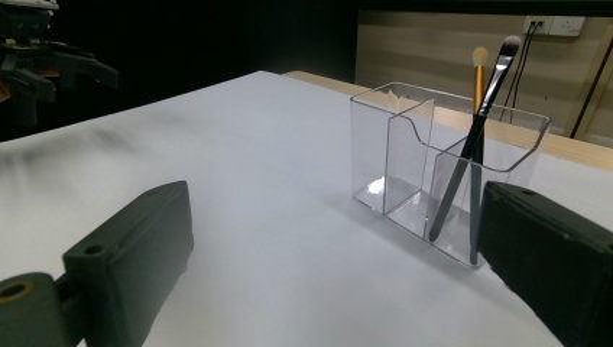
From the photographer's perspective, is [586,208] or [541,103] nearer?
[586,208]

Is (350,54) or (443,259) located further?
(350,54)

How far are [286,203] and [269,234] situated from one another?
45 mm

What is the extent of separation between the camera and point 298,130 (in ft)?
1.470

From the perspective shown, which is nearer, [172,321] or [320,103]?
[172,321]

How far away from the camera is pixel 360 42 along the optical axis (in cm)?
176.8

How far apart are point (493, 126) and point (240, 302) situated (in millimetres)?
222

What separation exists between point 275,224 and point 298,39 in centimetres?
110.8

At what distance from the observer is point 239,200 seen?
321 millimetres

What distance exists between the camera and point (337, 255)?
24.9 centimetres

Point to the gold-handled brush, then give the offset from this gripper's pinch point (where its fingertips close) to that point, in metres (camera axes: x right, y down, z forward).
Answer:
[479, 71], offset (0.116, -0.080, 0.113)

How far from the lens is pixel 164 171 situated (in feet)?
1.249

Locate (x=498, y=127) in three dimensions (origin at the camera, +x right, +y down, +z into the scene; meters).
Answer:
(0.139, -0.033, 0.227)

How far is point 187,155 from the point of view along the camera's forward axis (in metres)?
0.412

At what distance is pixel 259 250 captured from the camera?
0.260 m

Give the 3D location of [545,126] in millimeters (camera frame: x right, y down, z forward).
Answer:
(150, -29, 195)

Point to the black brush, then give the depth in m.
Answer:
(474, 136), 0.220 m

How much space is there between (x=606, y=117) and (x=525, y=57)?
1.164 feet

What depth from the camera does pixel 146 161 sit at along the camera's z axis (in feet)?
1.329
